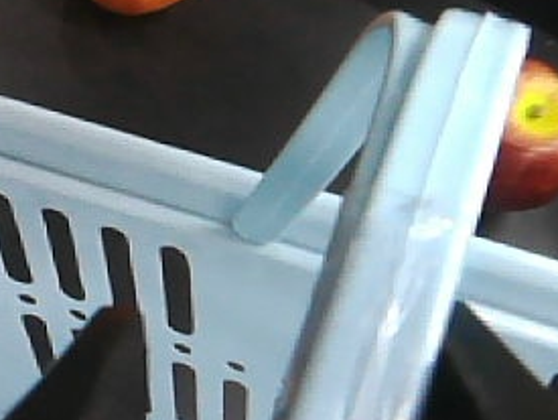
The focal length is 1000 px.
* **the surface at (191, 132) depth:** 0.531m.
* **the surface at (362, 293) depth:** 0.114m.
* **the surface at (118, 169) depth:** 0.249m.
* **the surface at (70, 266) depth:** 0.287m.
